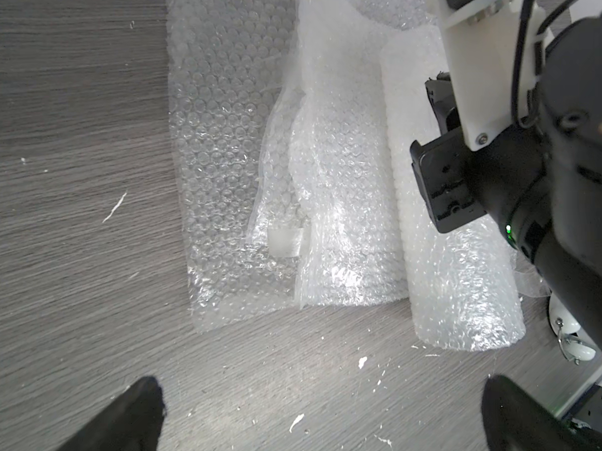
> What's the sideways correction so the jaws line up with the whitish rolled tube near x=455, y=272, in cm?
right: 11.3
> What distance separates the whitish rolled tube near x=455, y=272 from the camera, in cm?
27.4
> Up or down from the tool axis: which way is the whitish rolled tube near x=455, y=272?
down
